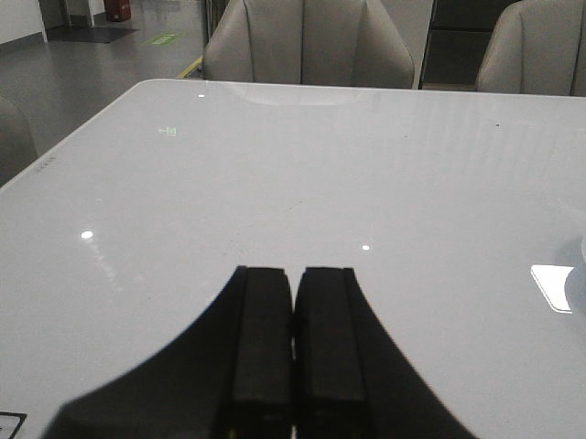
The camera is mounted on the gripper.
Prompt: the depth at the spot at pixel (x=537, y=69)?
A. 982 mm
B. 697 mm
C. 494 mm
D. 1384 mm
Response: A.

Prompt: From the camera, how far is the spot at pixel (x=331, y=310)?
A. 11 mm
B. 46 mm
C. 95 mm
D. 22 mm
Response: C.

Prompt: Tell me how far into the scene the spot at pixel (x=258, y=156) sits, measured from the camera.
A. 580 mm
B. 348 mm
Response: A.

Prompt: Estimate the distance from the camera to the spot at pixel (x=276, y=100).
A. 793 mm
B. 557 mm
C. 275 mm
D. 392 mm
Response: A.

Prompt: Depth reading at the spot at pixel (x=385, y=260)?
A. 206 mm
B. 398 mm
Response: B.

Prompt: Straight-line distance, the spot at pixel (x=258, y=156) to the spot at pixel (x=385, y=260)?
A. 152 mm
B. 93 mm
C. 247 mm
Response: C.

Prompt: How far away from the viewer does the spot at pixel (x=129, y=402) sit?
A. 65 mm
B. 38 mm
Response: A.

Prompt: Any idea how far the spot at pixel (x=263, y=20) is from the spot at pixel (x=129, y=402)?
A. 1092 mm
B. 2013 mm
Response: A.

